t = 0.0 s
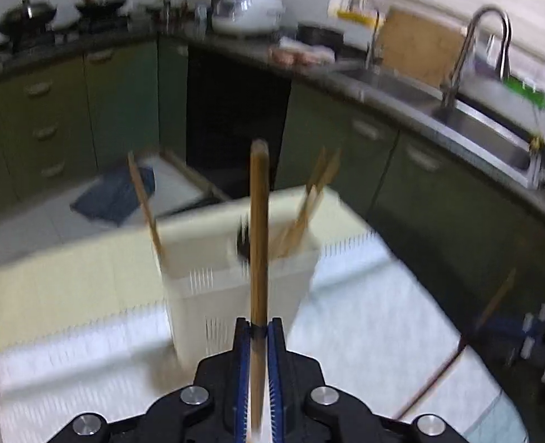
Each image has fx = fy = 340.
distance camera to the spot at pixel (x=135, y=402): 31.0 cm.
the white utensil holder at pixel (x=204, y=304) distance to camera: 27.9 cm.
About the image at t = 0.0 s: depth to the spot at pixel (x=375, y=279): 50.2 cm.
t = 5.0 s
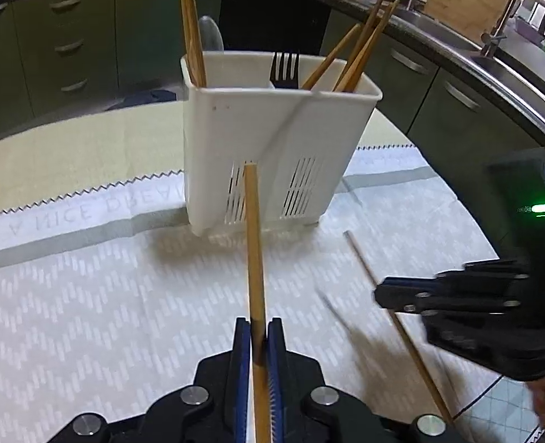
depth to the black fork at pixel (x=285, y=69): 26.2 cm.
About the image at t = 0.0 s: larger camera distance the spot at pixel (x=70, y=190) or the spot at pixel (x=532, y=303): The spot at pixel (x=70, y=190).
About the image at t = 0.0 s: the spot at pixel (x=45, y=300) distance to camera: 38.2 cm.
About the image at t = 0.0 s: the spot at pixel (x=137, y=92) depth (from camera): 159.8 cm.
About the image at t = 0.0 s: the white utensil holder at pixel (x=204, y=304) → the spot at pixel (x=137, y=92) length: 164.4 cm.
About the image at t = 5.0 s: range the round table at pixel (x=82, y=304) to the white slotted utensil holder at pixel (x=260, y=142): 19.7 cm.
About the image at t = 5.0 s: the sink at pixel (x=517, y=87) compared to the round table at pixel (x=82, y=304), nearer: The round table.
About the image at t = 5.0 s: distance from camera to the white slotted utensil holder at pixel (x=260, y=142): 24.2 cm.
